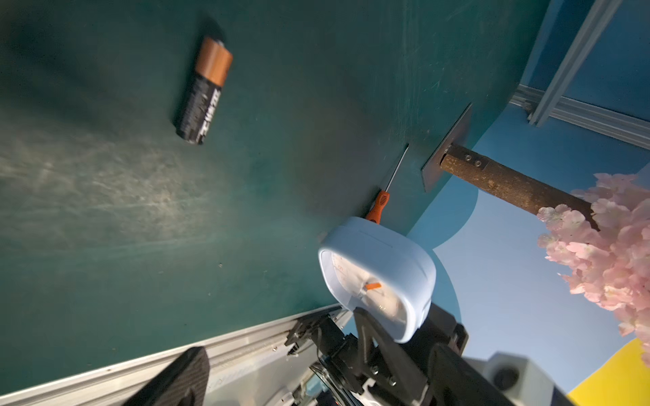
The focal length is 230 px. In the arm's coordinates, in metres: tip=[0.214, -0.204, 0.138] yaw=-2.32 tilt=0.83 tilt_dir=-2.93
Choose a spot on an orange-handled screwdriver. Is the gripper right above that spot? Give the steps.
Orange-handled screwdriver: at (382, 195)
Going straight down, the gripper lands at: (194, 182)
Gap right in the image: about 0.226 m
Gap up in the image: about -0.157 m
Image right, in the arm's axes = (cos(yaw), sin(yaw)) = (cos(-2.32), sin(-2.32)) = (-0.681, -0.732)
Image up, in the arm's axes = (-sin(yaw), cos(yaw)) = (0.732, -0.681)
Move = gap right * image right + gap up * image up = 0.226 * (-0.681, -0.732) + (-0.157) * (0.732, -0.681) = (-0.269, -0.059) m
New position = tip + move = (0.214, -0.204) + (-0.269, -0.059) = (-0.055, -0.263) m
Length of the move = sqrt((-0.269)^2 + (-0.059)^2) = 0.275 m
Lined up (within 0.02 m)? 0.275 >= 0.02, so no
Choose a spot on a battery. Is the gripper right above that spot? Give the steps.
Battery: at (215, 58)
Going straight down, the gripper lands at: (194, 182)
Gap right in the image: about 0.036 m
Gap up in the image: about 0.063 m
Image right, in the arm's axes = (cos(yaw), sin(yaw)) = (cos(-2.32), sin(-2.32)) = (-0.681, -0.732)
Image up, in the arm's axes = (-sin(yaw), cos(yaw)) = (0.732, -0.681)
Move = gap right * image right + gap up * image up = 0.036 * (-0.681, -0.732) + 0.063 * (0.732, -0.681) = (0.022, -0.069) m
New position = tip + move = (0.214, -0.204) + (0.022, -0.069) = (0.236, -0.273) m
Length of the move = sqrt(0.022^2 + (-0.069)^2) = 0.072 m
Lined up (within 0.02 m)? 0.072 >= 0.02, so no
